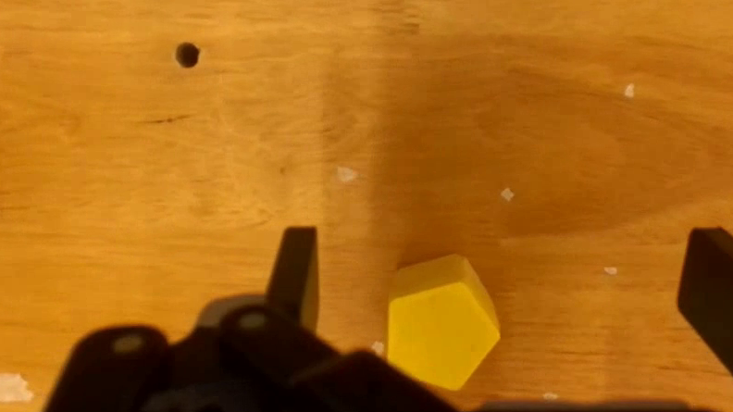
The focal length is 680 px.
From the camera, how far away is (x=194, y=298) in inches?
11.25

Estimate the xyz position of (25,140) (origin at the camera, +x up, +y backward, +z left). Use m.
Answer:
(0.027, -0.280, 0.138)

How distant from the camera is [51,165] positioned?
0.922 feet

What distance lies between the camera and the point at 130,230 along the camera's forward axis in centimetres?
28.3

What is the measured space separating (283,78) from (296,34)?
0.017 m

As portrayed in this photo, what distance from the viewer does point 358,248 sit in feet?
0.903

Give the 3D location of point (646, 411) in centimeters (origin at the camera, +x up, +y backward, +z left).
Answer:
(-2.9, -9.4, -3.9)

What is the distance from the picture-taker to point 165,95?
272 mm

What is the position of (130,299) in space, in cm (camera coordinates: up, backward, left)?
(-3.9, -28.8, 9.9)

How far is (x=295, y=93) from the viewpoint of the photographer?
0.873 ft

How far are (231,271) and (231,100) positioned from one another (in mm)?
70

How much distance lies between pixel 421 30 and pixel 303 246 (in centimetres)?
14.1

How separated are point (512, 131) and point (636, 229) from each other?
62mm

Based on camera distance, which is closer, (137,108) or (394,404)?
(394,404)

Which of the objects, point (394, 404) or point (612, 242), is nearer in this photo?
point (394, 404)

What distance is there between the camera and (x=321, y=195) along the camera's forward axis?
27.3 centimetres

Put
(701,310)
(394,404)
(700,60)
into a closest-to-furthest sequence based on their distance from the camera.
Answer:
1. (394,404)
2. (701,310)
3. (700,60)

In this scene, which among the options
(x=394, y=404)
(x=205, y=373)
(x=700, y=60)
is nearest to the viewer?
(x=394, y=404)

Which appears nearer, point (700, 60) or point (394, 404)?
point (394, 404)

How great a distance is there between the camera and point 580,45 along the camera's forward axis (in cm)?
25.3

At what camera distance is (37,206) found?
28.5 cm

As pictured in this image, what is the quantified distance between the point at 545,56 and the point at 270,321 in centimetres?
18.1

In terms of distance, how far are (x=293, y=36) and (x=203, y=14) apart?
0.120ft
